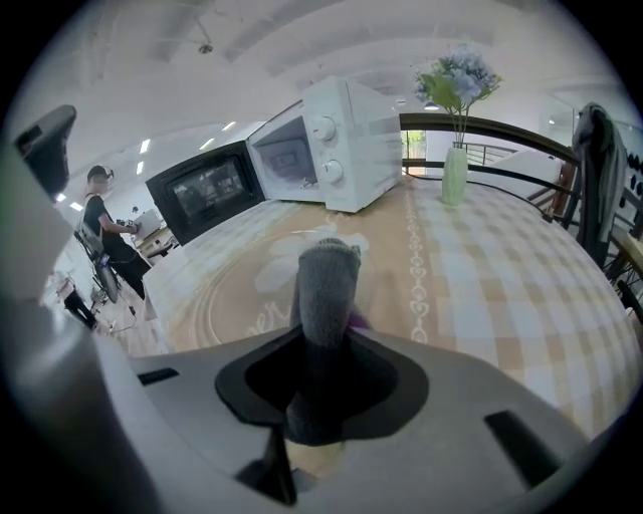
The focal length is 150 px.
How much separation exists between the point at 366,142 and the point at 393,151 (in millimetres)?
147

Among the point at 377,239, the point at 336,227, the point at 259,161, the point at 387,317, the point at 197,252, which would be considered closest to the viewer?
the point at 387,317

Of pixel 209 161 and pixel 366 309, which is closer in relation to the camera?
pixel 366 309

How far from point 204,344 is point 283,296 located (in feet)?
0.373

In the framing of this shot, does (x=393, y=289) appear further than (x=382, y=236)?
No

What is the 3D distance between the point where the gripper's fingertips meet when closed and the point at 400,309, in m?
0.083

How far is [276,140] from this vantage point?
1.519 feet

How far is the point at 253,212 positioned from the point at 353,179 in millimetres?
380

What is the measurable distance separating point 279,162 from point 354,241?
1.720ft

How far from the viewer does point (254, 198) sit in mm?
520

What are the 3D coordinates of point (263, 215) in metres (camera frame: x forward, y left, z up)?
(0.437, 0.181, 0.111)

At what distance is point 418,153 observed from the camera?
17.010 feet

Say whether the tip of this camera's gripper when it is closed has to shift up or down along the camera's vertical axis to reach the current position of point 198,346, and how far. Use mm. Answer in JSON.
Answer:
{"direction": "down", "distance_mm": 59}

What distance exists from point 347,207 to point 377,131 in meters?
0.179

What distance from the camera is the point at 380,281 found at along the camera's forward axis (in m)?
0.160

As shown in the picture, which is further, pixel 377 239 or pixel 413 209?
pixel 413 209

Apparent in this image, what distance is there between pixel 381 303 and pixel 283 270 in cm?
13.5

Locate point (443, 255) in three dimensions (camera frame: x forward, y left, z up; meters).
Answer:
(0.166, -0.158, -0.005)

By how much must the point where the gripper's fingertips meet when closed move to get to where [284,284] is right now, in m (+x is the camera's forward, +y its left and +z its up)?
(0.079, 0.041, 0.011)

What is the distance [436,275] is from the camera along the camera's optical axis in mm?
147

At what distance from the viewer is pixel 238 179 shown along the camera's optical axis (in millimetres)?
465

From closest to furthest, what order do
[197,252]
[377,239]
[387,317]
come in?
1. [387,317]
2. [377,239]
3. [197,252]

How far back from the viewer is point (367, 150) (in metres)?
0.249

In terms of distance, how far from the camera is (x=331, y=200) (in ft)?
1.005

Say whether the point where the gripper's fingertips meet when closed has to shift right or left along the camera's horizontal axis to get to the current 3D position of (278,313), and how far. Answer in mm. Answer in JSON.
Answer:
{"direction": "left", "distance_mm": 41}

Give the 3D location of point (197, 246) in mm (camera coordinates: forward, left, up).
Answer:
(369, 370, 15)

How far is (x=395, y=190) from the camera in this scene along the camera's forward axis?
0.394m
